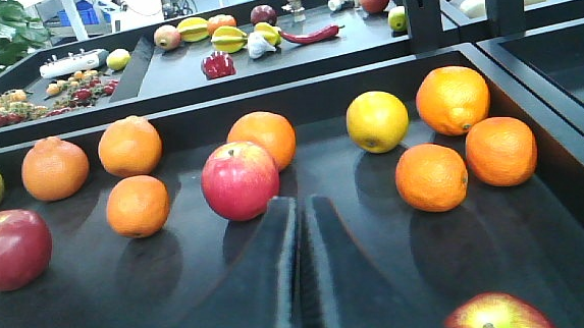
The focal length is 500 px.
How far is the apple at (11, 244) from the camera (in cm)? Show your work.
True span ~ 9.2 cm
Opposite edges: (11, 210), (11, 289)
Span in pixels = 289 - 210 = 79 px
Distance from the camera = focal length * true span / span in pixels = 500 * 9.2 / 79 = 58.2 cm
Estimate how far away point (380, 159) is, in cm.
68.7
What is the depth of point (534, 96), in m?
0.622
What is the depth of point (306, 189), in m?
0.665
